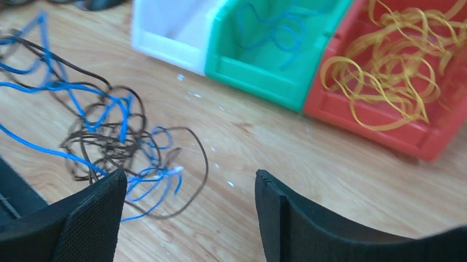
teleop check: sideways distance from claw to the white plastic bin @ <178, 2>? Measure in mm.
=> 31 mm left.
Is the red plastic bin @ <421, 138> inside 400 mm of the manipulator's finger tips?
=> Yes.
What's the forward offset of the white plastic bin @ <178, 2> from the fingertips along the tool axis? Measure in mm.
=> 345 mm.
